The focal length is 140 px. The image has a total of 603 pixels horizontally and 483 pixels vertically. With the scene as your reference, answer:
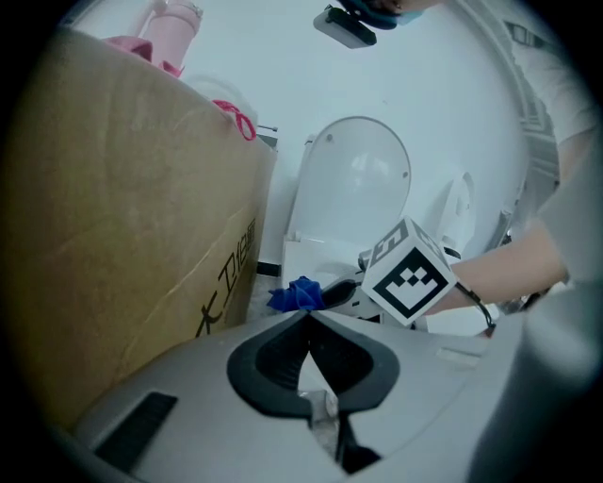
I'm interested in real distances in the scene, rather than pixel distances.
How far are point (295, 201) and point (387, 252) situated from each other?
32.1cm

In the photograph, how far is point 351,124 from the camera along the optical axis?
317 millimetres

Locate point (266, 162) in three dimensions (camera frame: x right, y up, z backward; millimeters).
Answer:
(-101, 216, -357)

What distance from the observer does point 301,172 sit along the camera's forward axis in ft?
1.19

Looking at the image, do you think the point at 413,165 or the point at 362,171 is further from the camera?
the point at 413,165

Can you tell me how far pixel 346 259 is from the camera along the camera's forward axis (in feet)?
1.39

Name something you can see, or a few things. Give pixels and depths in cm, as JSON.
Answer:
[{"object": "raised toilet lid", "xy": [352, 185], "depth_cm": 39.5}]

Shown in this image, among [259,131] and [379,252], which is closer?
[379,252]

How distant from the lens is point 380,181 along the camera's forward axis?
394 mm

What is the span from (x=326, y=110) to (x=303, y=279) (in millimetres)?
661

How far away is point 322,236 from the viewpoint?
46.2 cm

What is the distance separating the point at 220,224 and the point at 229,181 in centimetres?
5.4

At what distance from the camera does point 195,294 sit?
0.12 m

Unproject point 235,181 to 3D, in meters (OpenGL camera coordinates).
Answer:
(-0.093, 0.082, -0.177)

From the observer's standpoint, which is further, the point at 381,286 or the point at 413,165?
the point at 413,165

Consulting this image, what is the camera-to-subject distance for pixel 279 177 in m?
0.59

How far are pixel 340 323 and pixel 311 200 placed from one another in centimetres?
36.5

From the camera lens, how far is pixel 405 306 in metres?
0.10
